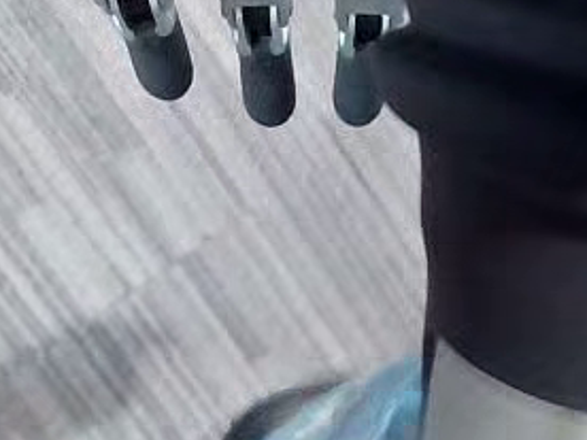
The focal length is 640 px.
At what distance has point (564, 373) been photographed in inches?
2.96

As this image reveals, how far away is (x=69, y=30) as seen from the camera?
62.8 cm

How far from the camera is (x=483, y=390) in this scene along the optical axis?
8.4cm

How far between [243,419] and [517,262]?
596mm

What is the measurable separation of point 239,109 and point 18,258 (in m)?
0.25

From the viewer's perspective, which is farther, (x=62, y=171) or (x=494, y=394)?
(x=62, y=171)

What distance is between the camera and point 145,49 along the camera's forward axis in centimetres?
15.6

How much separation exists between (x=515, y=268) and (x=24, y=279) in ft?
1.87

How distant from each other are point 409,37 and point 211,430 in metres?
0.60

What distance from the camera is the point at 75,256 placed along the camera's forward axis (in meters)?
0.60

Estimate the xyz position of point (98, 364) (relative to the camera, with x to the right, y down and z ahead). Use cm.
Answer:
(-16.6, 12.6, 59.3)

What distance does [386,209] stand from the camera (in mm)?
731

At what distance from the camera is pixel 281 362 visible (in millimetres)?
652

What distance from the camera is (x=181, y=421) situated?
0.61 meters

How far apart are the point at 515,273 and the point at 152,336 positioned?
0.57 m

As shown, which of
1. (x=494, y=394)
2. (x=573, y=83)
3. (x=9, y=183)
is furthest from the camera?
(x=9, y=183)

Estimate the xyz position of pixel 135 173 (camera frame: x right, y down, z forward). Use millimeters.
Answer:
(-146, -44, 630)

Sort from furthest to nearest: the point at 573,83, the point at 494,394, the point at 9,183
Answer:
1. the point at 9,183
2. the point at 494,394
3. the point at 573,83

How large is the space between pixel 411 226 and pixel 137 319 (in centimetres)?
31.7

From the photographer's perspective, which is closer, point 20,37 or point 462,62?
point 462,62

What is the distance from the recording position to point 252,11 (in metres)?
0.15

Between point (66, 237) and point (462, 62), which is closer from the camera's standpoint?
point (462, 62)

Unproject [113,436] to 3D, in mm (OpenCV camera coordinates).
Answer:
(-152, 188, 588)
